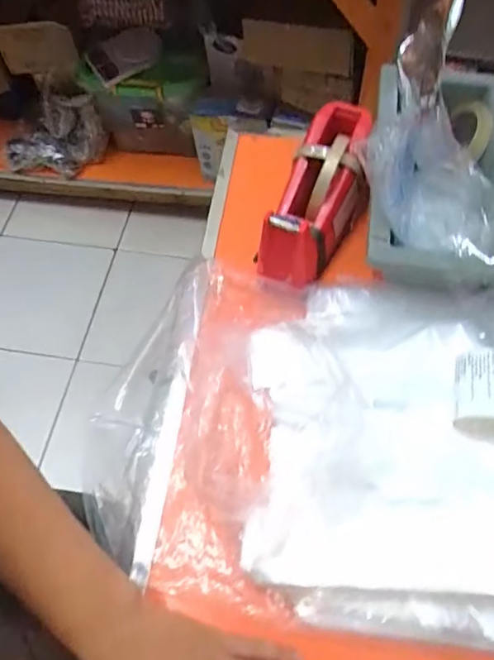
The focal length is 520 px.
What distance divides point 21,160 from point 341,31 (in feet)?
3.397

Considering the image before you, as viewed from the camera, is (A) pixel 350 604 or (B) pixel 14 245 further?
(B) pixel 14 245

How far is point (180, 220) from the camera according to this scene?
1.659 metres

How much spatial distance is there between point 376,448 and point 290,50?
1.018 metres

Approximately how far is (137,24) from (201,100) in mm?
235

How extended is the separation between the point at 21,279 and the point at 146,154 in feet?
2.032

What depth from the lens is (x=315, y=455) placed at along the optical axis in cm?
46.7

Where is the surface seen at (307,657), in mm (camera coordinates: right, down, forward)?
(48, 259, 412)

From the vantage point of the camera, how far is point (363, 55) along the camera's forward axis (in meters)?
1.067

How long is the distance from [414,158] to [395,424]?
26.1cm

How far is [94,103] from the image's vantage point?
143.1cm

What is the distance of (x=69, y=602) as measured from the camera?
0.357 meters

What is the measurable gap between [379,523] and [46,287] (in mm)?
1576

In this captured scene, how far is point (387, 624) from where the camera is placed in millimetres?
412

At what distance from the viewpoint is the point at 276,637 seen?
41.6cm

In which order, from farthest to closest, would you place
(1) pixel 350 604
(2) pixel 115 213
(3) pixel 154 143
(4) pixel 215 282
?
1. (2) pixel 115 213
2. (3) pixel 154 143
3. (4) pixel 215 282
4. (1) pixel 350 604

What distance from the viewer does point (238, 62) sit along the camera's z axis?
1271 mm

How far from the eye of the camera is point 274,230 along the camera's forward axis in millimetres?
502

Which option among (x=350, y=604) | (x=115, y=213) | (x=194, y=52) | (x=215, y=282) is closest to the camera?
(x=350, y=604)

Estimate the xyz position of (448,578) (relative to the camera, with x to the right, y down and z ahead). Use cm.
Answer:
(15.7, 19.3, 40.5)

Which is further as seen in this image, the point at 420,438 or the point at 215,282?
the point at 215,282

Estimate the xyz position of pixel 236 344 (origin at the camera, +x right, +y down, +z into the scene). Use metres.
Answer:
(-0.010, 0.015, 0.524)

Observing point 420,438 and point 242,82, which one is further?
point 242,82
